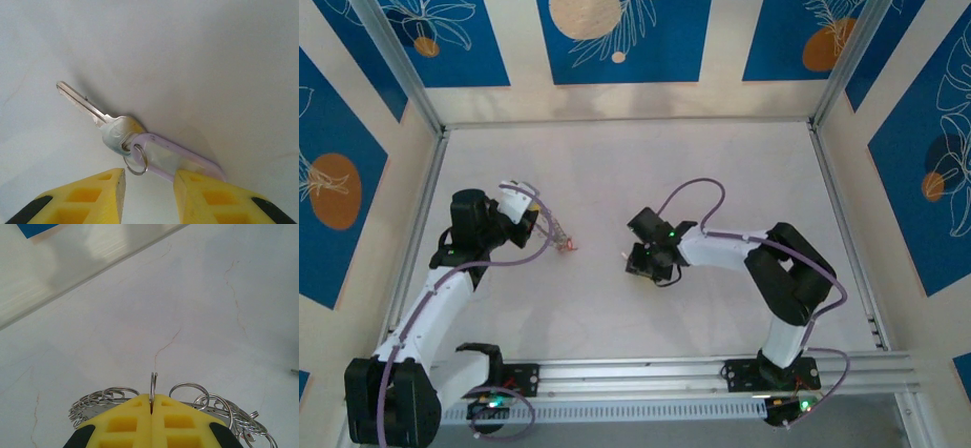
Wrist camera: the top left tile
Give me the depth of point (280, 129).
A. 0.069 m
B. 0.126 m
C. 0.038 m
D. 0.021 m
A
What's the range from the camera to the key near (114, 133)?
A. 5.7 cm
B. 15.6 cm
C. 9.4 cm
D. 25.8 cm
C
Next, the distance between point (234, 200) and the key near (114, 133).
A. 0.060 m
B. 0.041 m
A
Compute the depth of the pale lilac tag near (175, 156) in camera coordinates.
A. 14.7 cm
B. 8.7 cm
B
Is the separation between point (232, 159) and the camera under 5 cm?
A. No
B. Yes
A
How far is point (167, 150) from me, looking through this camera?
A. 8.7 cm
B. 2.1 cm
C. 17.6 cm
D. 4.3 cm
A
